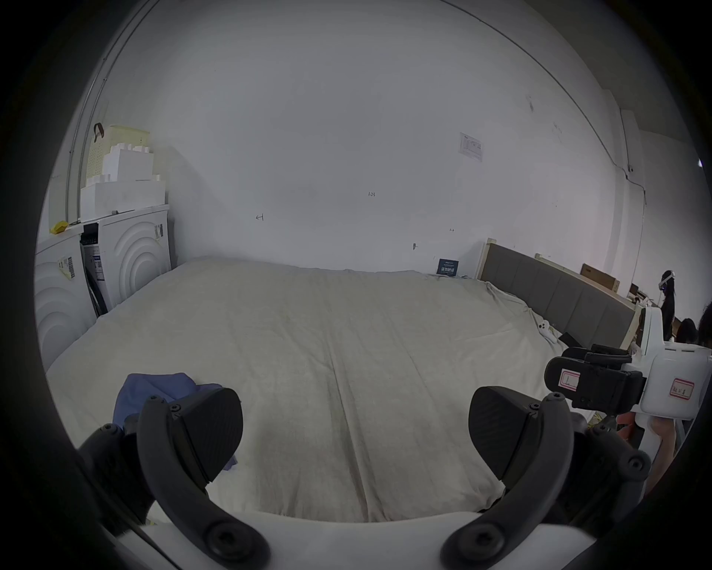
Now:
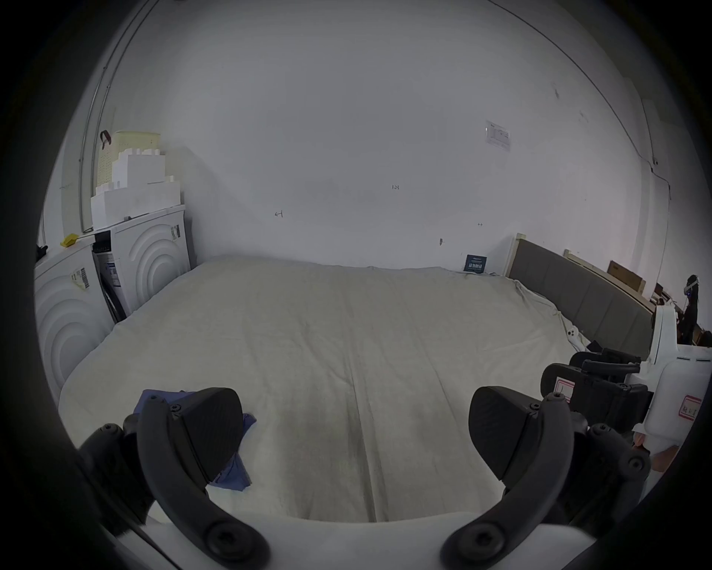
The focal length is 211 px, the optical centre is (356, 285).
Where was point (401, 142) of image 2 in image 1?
[378, 152]
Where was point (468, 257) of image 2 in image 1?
[441, 261]
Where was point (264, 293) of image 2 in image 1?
[246, 290]
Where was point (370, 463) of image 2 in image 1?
[353, 439]
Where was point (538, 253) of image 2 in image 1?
[509, 256]
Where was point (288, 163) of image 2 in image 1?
[271, 168]
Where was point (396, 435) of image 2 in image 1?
[377, 413]
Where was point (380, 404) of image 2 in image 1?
[360, 386]
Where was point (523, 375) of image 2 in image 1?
[496, 362]
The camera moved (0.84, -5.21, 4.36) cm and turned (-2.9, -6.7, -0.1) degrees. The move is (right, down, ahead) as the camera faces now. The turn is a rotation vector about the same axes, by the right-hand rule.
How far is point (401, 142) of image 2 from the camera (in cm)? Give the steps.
Same point in image 1: (378, 152)
Lens distortion: too large to triangulate
Depth ~ 98.0 cm
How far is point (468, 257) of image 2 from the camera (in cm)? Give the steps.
Same point in image 1: (441, 261)
Lens distortion: too large to triangulate
Depth ~ 130.0 cm
